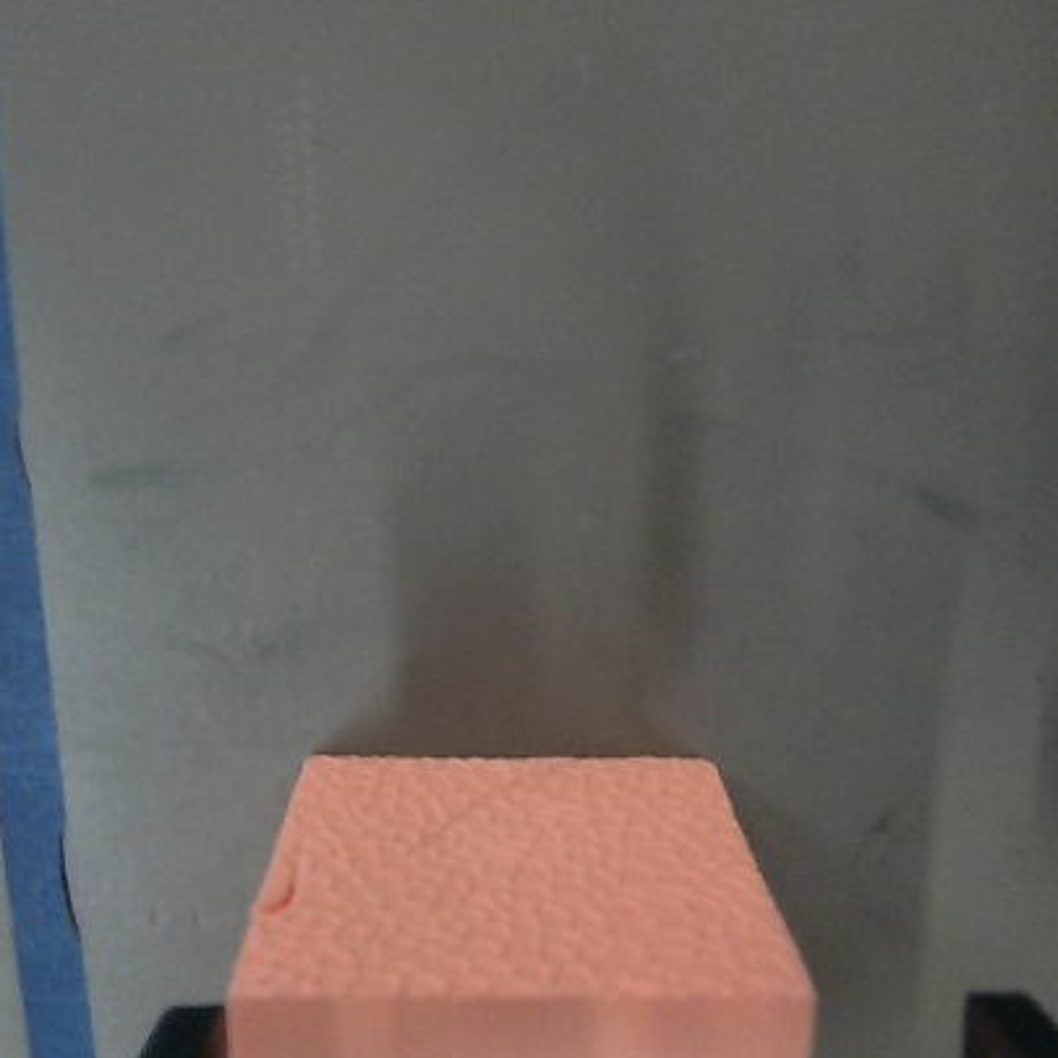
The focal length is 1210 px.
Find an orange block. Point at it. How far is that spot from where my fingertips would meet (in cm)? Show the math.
Where the fingertips would meet: pixel (589, 1028), depth ~ 16.0 cm
Orange block: pixel (521, 993), depth ~ 11.8 cm
Forward = object depth - fingertip depth = 11.8 - 16.0 = -4.2 cm
Right of the fingertips ~ -1.0 cm
Down from the fingertips ~ -1.9 cm
Total distance = sqrt(forward**2 + right**2 + down**2) = sqrt((-4.2)**2 + (-1.0)**2 + (-1.9)**2) = 4.7 cm
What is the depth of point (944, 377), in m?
0.162
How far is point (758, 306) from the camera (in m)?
0.159
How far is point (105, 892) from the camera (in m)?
0.180
